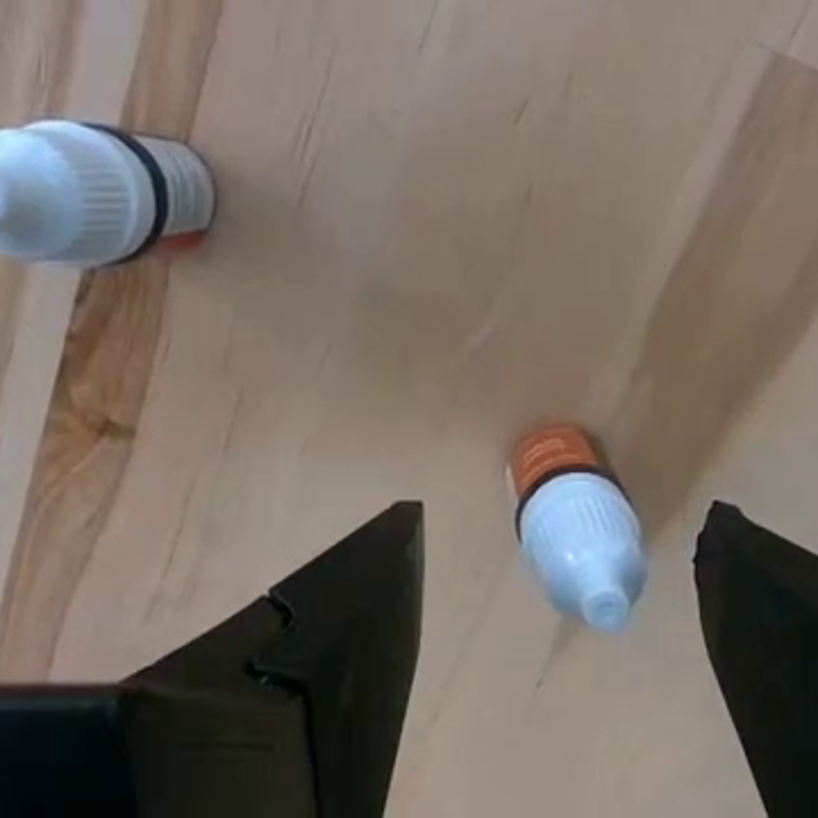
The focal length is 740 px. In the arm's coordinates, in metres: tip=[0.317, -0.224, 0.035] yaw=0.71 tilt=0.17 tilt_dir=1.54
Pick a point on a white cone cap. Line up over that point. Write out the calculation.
White cone cap: at (573, 523)
Going straight down, the gripper lands at: (573, 544)
Error right in the picture ≈ 0.000 m
Error up in the picture ≈ 0.004 m
Picture right, in the arm's axes = (cos(yaw), sin(yaw)) = (cos(0.71), sin(0.71)) = (0.758, 0.652)
Picture up, in the arm's axes = (-sin(yaw), cos(yaw)) = (-0.652, 0.758)
Move = error right × picture right + error up × picture up = 0.000 × (0.758, 0.652) + 0.004 × (-0.652, 0.758) = (-0.003, 0.003) m
Goal = tip + move = (0.317, -0.224) + (-0.003, 0.003) = (0.314, -0.221) m
Distance to move = √((-0.003)² + 0.003²) = 0.004 m
Lined up before moving (within 0.02 m)? 0.004 < 0.02, so yes
